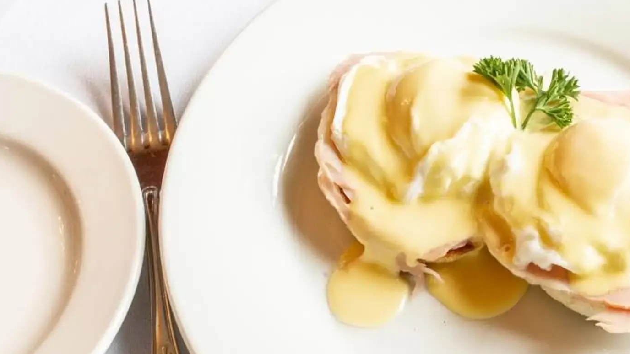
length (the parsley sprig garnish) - 3.8 cm.
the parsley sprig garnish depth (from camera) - 45.2 cm.
